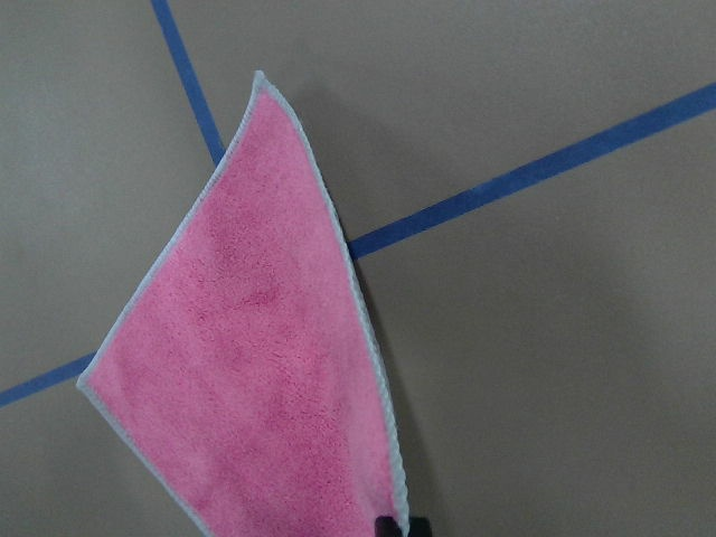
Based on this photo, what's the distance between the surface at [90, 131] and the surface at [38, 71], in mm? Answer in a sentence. As the crow flies, the surface at [90, 131] to the surface at [38, 71] is 59 mm.
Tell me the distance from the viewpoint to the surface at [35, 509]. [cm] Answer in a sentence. The surface at [35, 509] appears at a camera distance of 37.2 cm.
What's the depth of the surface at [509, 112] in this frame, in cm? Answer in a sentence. The camera sees the surface at [509, 112] at a depth of 24.3 cm.
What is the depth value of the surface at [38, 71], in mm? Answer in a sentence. The range from the camera to the surface at [38, 71] is 338 mm.
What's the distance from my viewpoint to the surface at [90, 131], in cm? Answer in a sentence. The distance from the camera to the surface at [90, 131] is 32.8 cm.
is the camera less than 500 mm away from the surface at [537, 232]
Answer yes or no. yes
